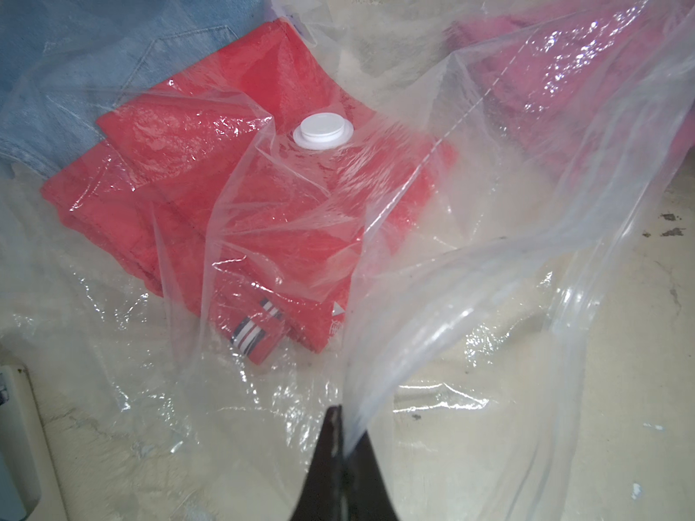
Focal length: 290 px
Looking at this photo, is point (688, 235) or point (401, 480) farther from where the picture was taken? -> point (688, 235)
Straight-line distance, point (267, 477) to point (47, 268) (cm)? -> roughly 26.1cm
How far does point (47, 268) lie from the point of view of this shot (cm)? -> roughly 26.5cm
